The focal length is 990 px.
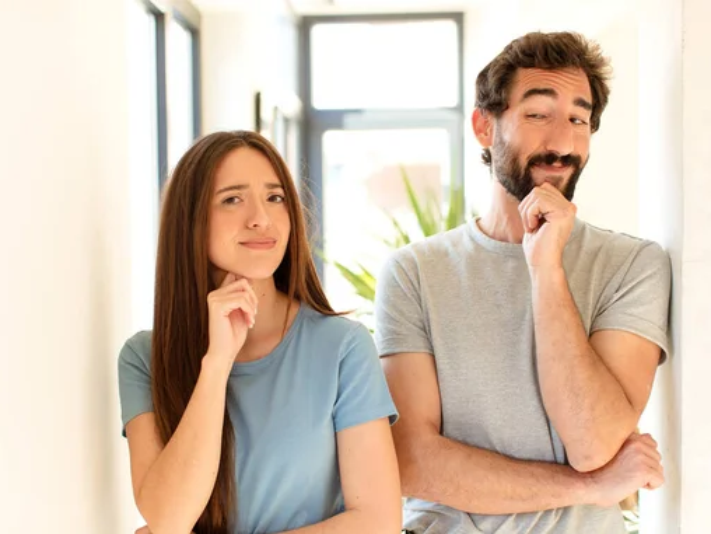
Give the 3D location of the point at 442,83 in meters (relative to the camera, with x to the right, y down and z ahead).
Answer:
(0.55, -1.15, 6.22)

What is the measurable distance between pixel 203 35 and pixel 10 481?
115 inches

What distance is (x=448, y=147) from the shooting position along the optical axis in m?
6.18

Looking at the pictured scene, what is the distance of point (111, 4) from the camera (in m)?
1.86

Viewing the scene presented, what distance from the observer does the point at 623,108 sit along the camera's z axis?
170 inches

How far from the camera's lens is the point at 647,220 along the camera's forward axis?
212 cm

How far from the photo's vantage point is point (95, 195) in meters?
1.69

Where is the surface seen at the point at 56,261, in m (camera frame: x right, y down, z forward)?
(-0.44, -0.01, 1.48)

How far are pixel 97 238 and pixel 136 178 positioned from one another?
4.77ft

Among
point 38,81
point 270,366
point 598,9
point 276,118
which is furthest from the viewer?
point 276,118

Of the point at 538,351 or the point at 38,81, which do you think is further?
the point at 538,351

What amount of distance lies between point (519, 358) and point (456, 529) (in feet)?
1.06

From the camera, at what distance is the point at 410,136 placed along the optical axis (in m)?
6.23

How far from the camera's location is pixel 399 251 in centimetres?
192

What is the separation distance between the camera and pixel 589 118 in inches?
74.8

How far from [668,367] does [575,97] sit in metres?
0.53

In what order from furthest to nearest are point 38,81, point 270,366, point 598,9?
1. point 598,9
2. point 270,366
3. point 38,81

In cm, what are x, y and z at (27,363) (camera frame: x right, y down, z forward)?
(-45, 13, 138)

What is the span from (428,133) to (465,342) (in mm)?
4522

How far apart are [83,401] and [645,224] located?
4.02ft

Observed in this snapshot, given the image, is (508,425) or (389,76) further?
(389,76)

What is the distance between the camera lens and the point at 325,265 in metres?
6.28

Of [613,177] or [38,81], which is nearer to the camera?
[38,81]
